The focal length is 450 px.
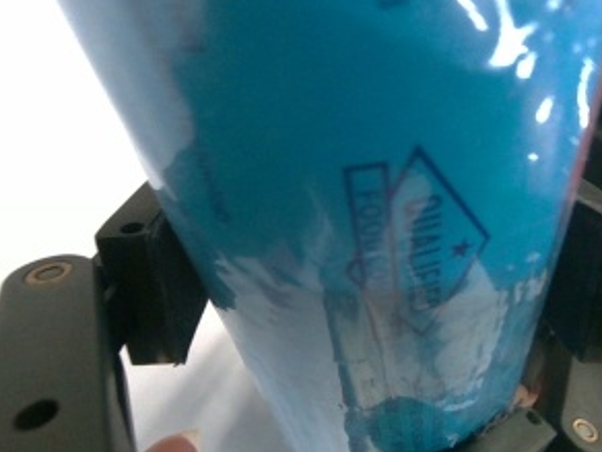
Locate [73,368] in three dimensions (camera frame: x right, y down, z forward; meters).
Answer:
(-0.028, 0.018, 0.058)

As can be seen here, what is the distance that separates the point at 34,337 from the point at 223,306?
3.1 centimetres

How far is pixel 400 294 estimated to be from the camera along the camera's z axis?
0.07m

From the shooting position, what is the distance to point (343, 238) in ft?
0.20

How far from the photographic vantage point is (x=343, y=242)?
63mm

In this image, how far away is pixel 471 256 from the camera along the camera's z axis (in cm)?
6.5

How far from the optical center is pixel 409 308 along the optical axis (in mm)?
69

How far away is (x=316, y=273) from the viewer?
0.219 ft

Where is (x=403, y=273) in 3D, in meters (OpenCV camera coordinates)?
(0.015, 0.007, 0.065)

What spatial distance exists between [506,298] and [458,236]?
19 millimetres

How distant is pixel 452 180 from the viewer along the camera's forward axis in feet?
0.19

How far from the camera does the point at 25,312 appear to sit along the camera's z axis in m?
0.07

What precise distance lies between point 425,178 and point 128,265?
0.05 metres

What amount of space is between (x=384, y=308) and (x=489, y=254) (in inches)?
0.71

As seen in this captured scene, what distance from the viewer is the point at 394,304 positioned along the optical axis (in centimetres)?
6.8

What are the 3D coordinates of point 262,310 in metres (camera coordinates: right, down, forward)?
(-0.006, 0.014, 0.077)

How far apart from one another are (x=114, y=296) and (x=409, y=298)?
0.05 m
